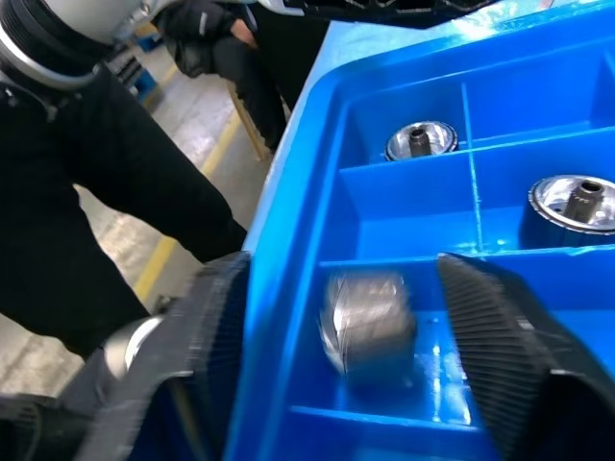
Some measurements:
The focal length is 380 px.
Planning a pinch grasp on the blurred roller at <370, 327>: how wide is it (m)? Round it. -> About 0.03 m.
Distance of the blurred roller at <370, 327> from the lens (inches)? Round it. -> Roughly 4 in from the viewpoint.
